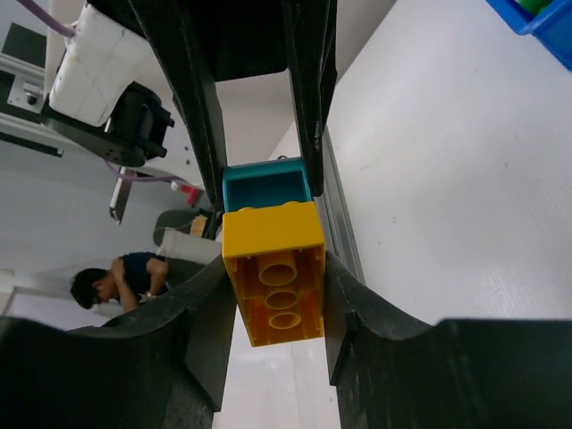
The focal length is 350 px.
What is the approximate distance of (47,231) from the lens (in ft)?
8.71

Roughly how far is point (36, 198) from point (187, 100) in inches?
122.28

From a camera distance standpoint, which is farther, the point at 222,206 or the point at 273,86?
the point at 273,86

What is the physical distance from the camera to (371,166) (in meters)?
0.57

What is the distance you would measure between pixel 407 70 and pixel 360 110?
4.56 inches

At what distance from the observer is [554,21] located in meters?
0.28

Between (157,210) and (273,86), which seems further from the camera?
(157,210)

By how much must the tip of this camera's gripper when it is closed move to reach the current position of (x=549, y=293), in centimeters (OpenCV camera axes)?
(22.5, 5.1, 14.9)

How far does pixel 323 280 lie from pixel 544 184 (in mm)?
306

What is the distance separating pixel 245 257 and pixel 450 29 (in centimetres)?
51.6

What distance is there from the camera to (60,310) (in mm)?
2815

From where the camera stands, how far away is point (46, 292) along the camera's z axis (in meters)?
2.74

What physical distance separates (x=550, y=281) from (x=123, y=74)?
1.375 feet

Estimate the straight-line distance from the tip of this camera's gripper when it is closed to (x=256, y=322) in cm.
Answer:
3.1

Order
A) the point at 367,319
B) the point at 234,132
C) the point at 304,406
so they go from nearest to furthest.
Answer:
the point at 367,319 → the point at 304,406 → the point at 234,132

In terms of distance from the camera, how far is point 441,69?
0.49 meters

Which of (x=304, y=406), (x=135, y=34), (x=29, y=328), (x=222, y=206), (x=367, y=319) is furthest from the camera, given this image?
(x=304, y=406)

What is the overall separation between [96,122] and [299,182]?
347mm

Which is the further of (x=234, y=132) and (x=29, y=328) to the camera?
(x=234, y=132)

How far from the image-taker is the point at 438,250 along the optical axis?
410 millimetres

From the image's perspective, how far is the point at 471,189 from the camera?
1.289 ft

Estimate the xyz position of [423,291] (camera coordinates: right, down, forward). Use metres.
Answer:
(0.153, 0.094, 0.413)

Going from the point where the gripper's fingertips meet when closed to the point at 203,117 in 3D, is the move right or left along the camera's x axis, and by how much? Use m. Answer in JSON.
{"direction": "left", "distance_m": 0.027}

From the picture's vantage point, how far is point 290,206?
0.12 meters

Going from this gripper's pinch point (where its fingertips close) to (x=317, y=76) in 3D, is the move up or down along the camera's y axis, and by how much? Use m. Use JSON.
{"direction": "up", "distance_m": 0.067}

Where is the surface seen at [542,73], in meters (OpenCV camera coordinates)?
(0.256, -0.142, 0.356)

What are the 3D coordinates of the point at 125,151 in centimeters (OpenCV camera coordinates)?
(-20.3, -7.3, 42.0)
